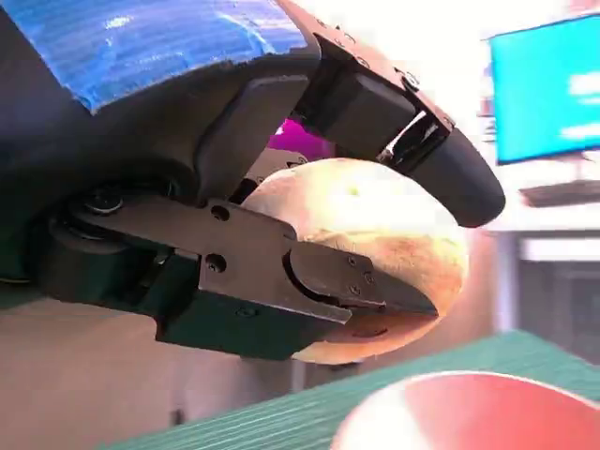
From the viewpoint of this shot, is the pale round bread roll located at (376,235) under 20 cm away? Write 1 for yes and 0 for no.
1
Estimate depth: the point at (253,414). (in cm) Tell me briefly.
That's 42.4 cm.
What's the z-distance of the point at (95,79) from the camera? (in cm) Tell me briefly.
Estimated at 5.1 cm.
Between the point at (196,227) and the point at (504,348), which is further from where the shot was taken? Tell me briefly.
The point at (504,348) is the more distant one.
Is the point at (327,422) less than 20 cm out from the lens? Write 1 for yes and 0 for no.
0
